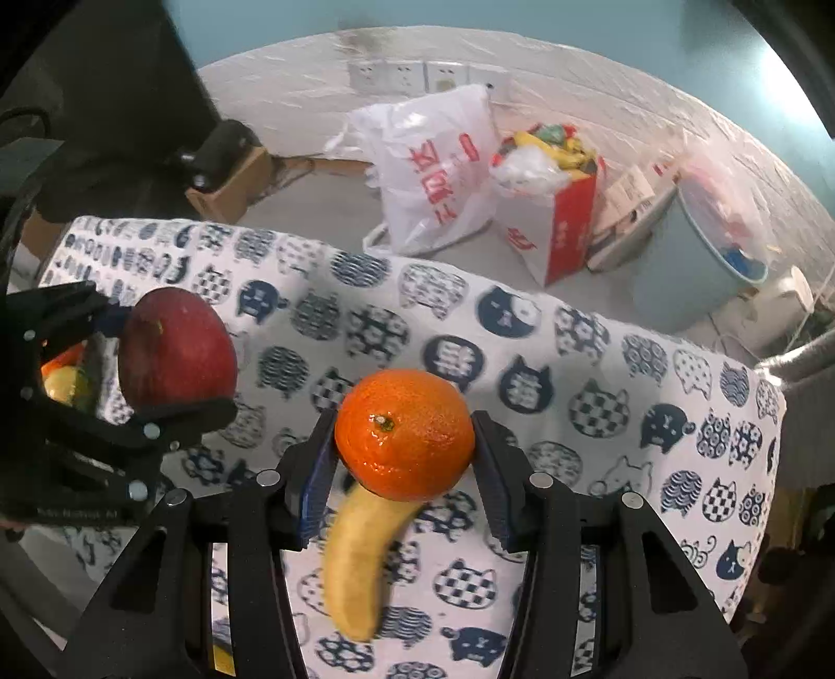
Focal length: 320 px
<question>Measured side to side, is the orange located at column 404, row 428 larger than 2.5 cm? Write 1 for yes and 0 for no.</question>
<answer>1</answer>
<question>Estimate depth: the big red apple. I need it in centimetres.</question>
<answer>11.4</answer>
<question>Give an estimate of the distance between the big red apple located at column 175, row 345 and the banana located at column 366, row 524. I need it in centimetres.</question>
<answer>13.0</answer>
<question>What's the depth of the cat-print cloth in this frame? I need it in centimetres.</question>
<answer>16.3</answer>
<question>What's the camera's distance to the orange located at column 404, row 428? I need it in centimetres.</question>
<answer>8.8</answer>
